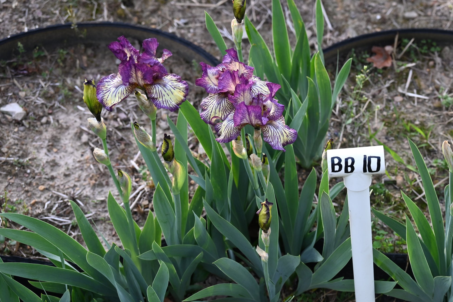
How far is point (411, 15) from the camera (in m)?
2.818
